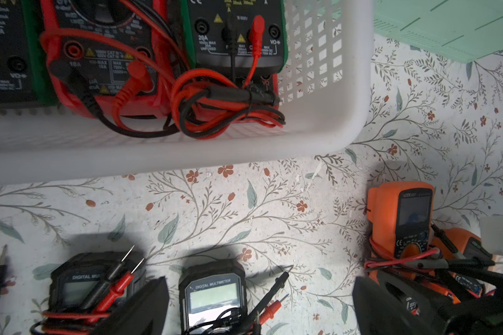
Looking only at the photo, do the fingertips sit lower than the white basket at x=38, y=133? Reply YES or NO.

YES

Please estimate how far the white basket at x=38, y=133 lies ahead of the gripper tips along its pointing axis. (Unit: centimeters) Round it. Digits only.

11

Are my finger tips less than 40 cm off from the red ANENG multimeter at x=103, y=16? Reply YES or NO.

YES

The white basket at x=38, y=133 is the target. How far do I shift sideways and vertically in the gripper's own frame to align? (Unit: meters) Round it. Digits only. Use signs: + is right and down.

(-0.19, -0.04)

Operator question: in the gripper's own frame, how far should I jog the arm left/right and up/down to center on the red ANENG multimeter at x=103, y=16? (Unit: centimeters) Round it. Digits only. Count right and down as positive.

(-10, -12)

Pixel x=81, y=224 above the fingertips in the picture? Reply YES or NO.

YES

